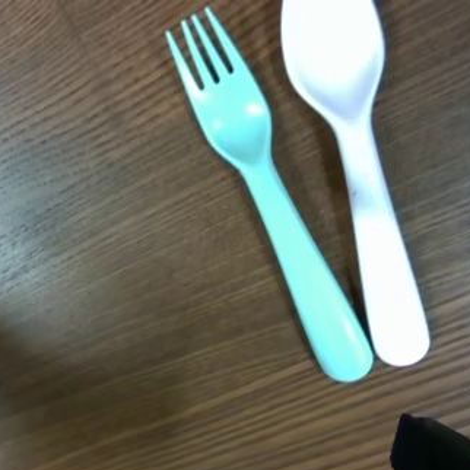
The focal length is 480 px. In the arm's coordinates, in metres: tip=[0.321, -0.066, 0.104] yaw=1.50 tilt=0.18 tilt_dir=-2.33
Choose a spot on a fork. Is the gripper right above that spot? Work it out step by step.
Fork: pixel (228, 101)
Spot straight below the gripper: (218, 259)
Gap right in the image ≈ 0.002 m
Gap up in the image ≈ 0.064 m
Image right, in the arm's axes = (cos(yaw), sin(yaw)) = (cos(1.50), sin(1.50)) = (0.071, 0.997)
Image up, in the arm's axes = (-sin(yaw), cos(yaw)) = (-0.997, 0.071)
Move = gap right * image right + gap up * image up = 0.002 * (0.071, 0.997) + 0.064 * (-0.997, 0.071) = (-0.064, 0.007) m
New position = tip + move = (0.321, -0.066) + (-0.064, 0.007) = (0.257, -0.059) m
Length of the move = sqrt((-0.064)^2 + 0.007^2) = 0.064 m
Lined up (within 0.02 m)? 0.064 >= 0.02, so no
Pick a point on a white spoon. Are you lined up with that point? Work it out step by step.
White spoon: pixel (332, 29)
Spot straight below the gripper: (218, 259)
Gap right in the image ≈ 0.037 m
Gap up in the image ≈ 0.088 m
Image right, in the arm's axes = (cos(yaw), sin(yaw)) = (cos(1.50), sin(1.50)) = (0.071, 0.997)
Image up, in the arm's axes = (-sin(yaw), cos(yaw)) = (-0.997, 0.071)
Move = gap right * image right + gap up * image up = 0.037 * (0.071, 0.997) + 0.088 * (-0.997, 0.071) = (-0.085, 0.043) m
New position = tip + move = (0.321, -0.066) + (-0.085, 0.043) = (0.236, -0.023) m
Length of the move = sqrt((-0.085)^2 + 0.043^2) = 0.095 m
Lined up (within 0.02 m)? 0.095 >= 0.02, so no
